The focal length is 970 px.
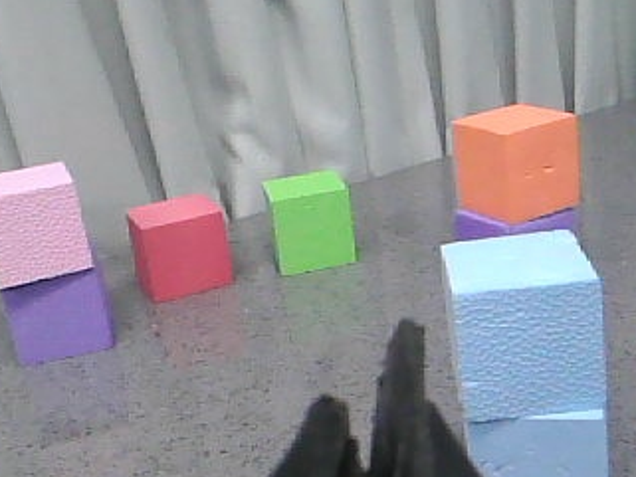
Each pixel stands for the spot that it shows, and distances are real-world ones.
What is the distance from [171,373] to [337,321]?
11.6 centimetres

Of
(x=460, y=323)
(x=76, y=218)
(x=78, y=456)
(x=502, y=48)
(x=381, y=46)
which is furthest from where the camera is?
(x=502, y=48)

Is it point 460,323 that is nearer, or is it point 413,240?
point 460,323

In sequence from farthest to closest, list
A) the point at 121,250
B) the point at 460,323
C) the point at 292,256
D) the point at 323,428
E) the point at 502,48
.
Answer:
the point at 502,48 > the point at 121,250 > the point at 292,256 > the point at 460,323 > the point at 323,428

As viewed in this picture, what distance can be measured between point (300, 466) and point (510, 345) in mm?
304

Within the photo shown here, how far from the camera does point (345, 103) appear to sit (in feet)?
3.084

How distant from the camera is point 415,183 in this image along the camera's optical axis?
0.941m

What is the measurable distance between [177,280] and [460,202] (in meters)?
0.222

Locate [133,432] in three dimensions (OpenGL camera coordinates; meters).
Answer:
(-0.104, -0.110, -0.559)

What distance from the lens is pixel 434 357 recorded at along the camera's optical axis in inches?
23.22

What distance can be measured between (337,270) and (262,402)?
7.88 inches

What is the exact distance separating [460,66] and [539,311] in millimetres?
652

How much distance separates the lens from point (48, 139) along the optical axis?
2.609 ft

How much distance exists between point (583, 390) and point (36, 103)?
0.536m

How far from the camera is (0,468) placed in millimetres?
545

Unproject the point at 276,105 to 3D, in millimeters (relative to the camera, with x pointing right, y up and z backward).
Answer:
(-38, 123, -904)

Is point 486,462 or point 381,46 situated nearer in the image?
point 486,462

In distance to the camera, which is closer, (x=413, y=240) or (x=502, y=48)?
(x=413, y=240)

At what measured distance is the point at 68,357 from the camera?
0.666 metres

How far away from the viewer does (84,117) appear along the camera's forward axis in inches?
31.80

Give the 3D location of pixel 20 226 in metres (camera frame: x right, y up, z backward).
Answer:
(-0.186, 0.007, -0.628)

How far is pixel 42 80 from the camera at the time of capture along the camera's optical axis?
0.783m

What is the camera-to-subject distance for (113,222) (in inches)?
33.12
